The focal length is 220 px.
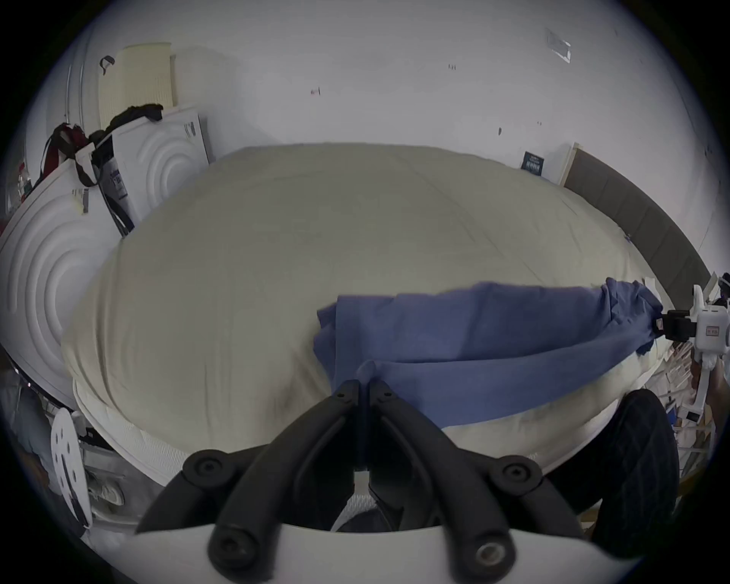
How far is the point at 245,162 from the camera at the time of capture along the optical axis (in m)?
0.604

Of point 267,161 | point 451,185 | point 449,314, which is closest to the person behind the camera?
point 449,314

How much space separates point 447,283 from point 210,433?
0.305 meters

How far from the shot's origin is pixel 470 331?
0.180m

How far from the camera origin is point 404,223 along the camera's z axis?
340 millimetres

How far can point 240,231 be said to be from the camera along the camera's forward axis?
0.319 metres

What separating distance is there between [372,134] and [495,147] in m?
0.697

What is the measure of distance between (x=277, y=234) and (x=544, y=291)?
38.7 centimetres

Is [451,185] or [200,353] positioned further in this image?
[451,185]

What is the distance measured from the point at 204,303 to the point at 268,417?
16.9 cm

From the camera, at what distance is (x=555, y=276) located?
0.933 feet

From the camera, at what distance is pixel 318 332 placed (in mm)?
209

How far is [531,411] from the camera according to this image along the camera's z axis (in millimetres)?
154

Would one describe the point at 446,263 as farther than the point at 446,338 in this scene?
Yes

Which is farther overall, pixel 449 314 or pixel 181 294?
pixel 181 294

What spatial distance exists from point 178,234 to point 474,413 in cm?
54.5

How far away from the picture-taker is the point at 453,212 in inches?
15.09

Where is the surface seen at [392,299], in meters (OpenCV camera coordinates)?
(0.024, 0.006, 0.197)

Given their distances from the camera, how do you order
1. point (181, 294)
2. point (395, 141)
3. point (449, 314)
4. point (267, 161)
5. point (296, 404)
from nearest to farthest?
point (296, 404)
point (449, 314)
point (181, 294)
point (267, 161)
point (395, 141)

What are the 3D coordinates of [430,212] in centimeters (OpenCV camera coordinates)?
(12.2, -15.1, 37.3)

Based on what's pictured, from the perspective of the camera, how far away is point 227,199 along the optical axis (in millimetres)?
404

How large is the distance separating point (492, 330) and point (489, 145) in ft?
4.089

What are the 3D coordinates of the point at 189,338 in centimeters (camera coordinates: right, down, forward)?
(-20.3, 5.3, 19.1)
